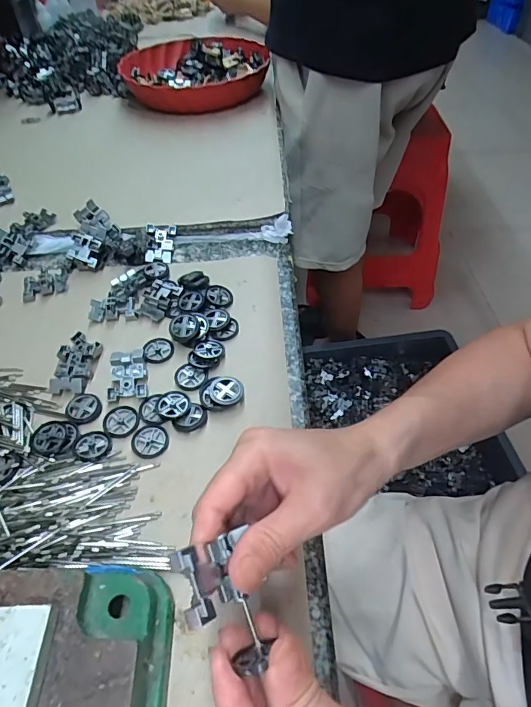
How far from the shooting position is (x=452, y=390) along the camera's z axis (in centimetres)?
30.6

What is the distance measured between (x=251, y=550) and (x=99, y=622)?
0.349ft

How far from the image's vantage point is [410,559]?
16.96 inches

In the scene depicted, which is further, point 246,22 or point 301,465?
point 246,22

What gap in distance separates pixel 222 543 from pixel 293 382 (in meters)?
0.185

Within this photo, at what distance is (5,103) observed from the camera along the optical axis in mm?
749

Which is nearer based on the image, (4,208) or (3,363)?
(3,363)

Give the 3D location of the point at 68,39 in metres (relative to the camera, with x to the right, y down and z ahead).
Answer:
(-0.357, -0.569, 0.815)

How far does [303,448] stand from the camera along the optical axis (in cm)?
23.6

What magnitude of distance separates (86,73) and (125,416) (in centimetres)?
69.5

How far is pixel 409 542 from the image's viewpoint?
44.0cm

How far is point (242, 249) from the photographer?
50.4 centimetres

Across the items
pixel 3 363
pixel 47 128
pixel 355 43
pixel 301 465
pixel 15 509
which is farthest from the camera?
pixel 47 128

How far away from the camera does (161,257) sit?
19.20 inches

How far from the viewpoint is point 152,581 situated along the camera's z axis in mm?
270

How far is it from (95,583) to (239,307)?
260mm

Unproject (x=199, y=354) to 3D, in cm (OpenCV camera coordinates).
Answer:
(-5.7, 0.1, 39.2)

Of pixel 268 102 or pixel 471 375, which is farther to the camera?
pixel 268 102

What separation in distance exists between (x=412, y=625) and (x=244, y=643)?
27.8cm

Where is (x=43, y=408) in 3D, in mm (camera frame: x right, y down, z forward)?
(-183, 45, 370)

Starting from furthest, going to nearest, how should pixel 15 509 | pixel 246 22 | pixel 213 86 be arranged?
pixel 246 22 > pixel 213 86 > pixel 15 509

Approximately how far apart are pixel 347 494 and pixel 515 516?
11.10 inches

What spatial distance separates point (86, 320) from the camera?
42.9 centimetres
